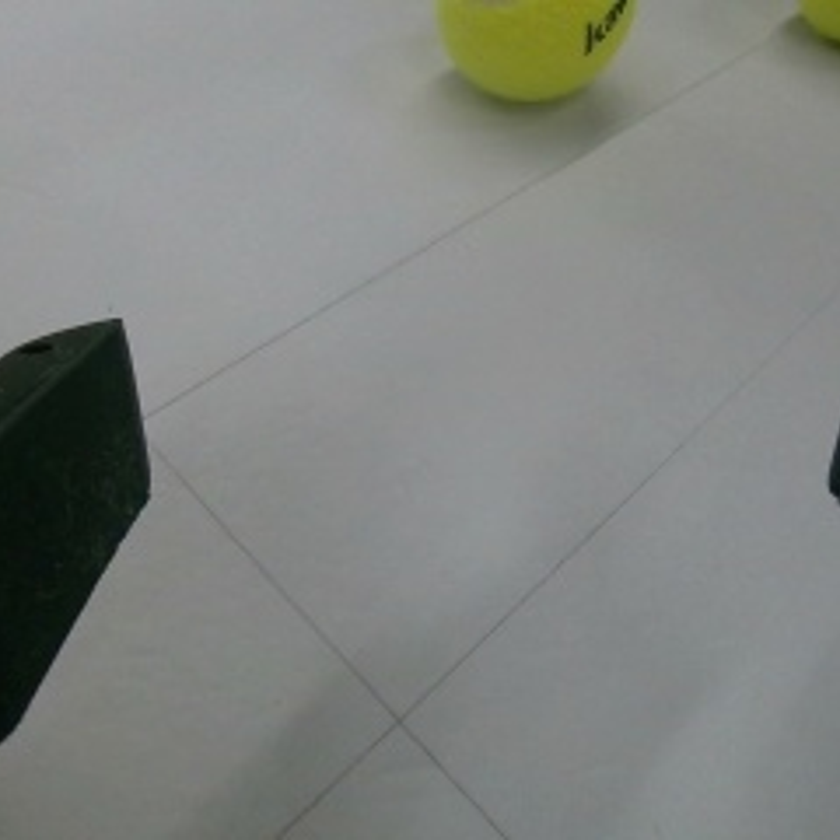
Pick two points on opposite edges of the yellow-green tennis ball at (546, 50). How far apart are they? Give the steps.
True size ≈ 5.3 cm
Edges: (449, 50), (614, 50)
Size in pixels = 614 - 449 = 165 px
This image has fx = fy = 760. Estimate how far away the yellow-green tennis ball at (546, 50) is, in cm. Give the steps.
Distance = focal length · true size / size in pixels = 760 · 5.3 / 165 = 24.4 cm
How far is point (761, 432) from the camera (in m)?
0.182
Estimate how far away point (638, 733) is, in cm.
13.8
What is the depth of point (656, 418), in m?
0.183
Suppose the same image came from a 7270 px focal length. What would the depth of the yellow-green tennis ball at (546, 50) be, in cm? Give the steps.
Distance = focal length · true size / size in pixels = 7270 · 5.3 / 165 = 233.5 cm
